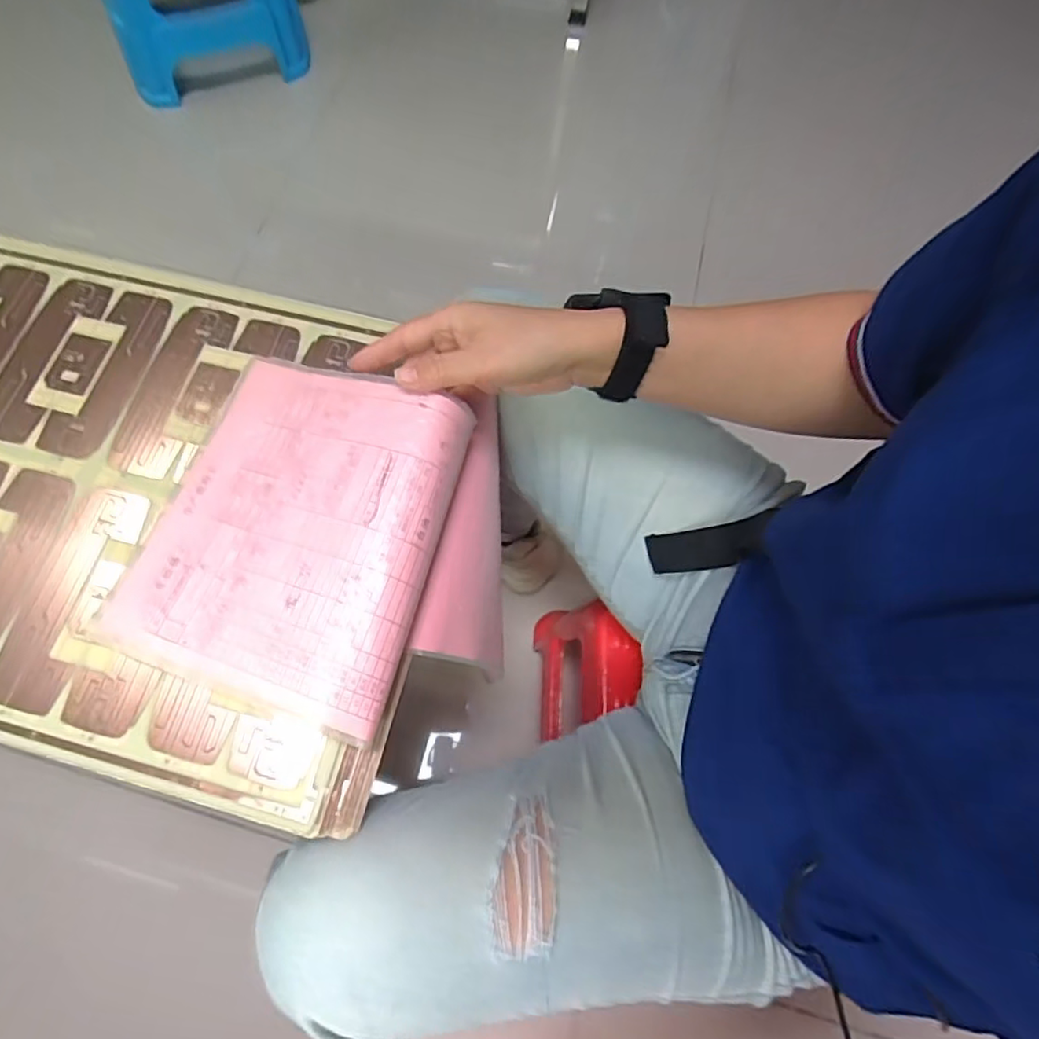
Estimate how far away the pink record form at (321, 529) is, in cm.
40.7
